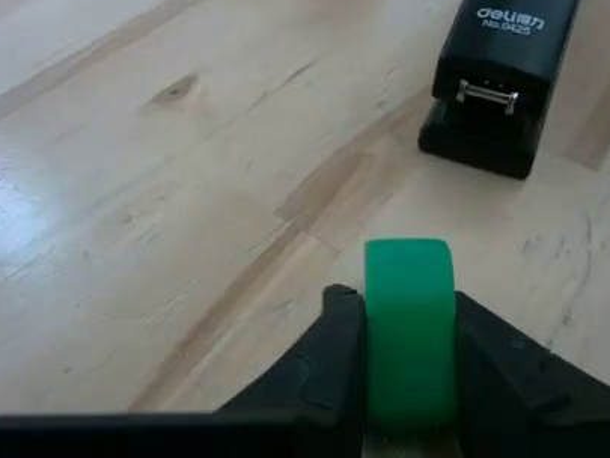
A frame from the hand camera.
1. how far apart the small green tape roll at column 411, row 314 and point column 183, row 161
approximately 92 mm
2. Range to point column 350, row 217?
approximately 137 mm
3. Tell me which of the small green tape roll at column 411, row 314 and point column 536, row 389 is more distant from the lens.
the small green tape roll at column 411, row 314
4. Is point column 119, row 267 at less than 76 mm from the camera?
nope
5. Estimate the camera's range to point column 183, row 161.
approximately 155 mm
6. I'm trying to tell which is farther from the camera, point column 294, row 360 or point column 555, row 61.
point column 555, row 61
7. Now find how far point column 294, row 360 is from point column 555, row 61.
approximately 101 mm
